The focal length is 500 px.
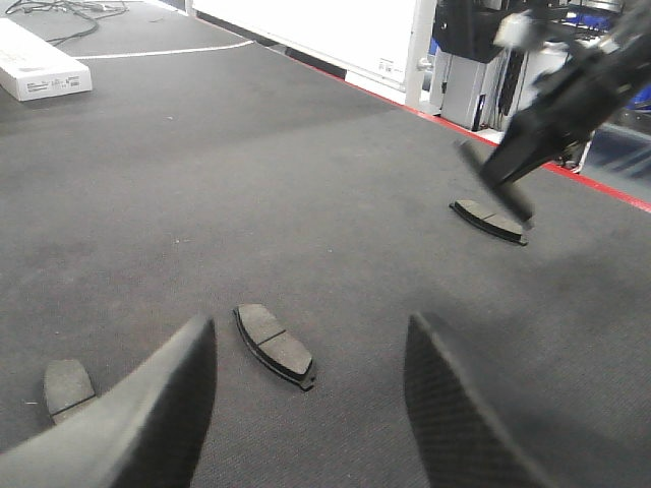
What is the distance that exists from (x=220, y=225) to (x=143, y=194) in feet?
0.43

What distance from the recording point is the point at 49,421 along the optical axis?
1.241ft

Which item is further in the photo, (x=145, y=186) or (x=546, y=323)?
(x=145, y=186)

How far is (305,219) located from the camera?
0.65 metres

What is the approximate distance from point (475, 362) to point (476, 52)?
165.3 centimetres

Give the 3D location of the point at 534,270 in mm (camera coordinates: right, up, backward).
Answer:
(257, -56, -586)

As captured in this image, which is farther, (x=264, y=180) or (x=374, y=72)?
(x=374, y=72)

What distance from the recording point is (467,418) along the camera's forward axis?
0.09 m

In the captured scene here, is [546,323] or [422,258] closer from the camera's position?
[546,323]

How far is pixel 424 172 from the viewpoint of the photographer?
801mm

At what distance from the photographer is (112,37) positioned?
1460mm

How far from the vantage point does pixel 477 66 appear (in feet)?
5.34

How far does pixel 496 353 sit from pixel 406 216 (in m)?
0.25

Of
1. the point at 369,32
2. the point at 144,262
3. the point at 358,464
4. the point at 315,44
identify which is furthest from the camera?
the point at 315,44

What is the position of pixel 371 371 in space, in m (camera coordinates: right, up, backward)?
(0.052, -0.131, -0.442)

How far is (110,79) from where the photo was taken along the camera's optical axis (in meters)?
1.10

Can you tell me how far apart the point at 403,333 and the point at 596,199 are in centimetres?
44.9

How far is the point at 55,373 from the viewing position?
401mm

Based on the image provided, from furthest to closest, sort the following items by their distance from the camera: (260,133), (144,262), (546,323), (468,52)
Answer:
(468,52) → (260,133) → (144,262) → (546,323)

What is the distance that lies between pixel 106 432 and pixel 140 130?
33.89 inches

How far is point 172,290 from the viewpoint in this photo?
1.691 feet

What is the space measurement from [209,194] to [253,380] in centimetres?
33.2

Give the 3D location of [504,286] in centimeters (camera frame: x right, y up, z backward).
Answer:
(21.1, -7.1, -55.7)
